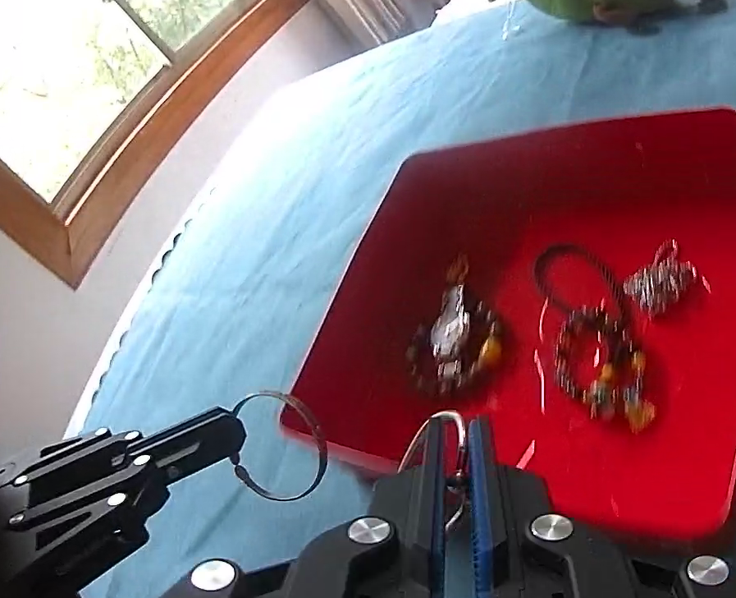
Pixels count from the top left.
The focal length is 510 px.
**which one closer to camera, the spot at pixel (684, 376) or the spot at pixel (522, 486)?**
the spot at pixel (522, 486)

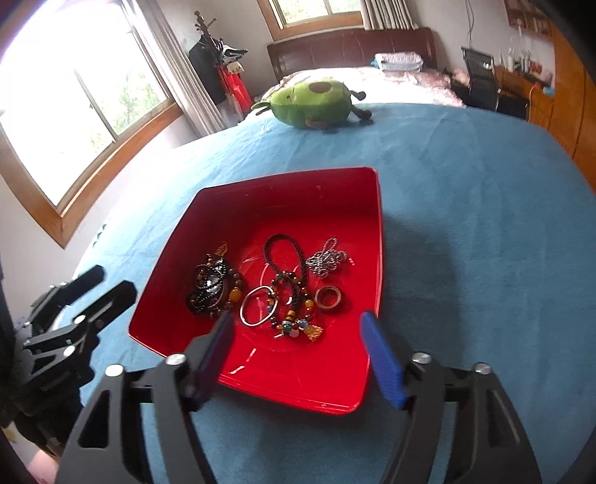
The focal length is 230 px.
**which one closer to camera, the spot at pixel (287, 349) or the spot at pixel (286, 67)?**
the spot at pixel (287, 349)

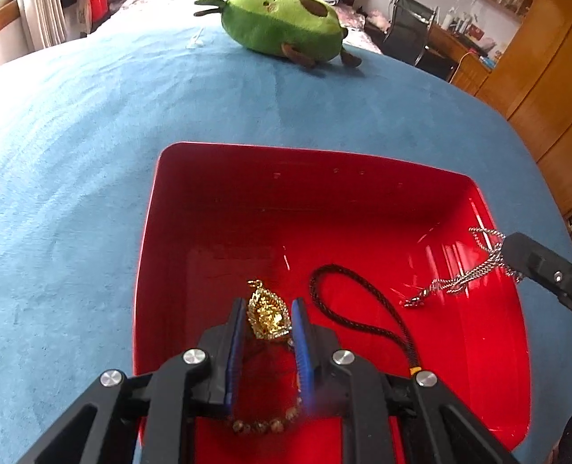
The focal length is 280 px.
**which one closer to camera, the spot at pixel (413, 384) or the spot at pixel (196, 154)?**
the spot at pixel (413, 384)

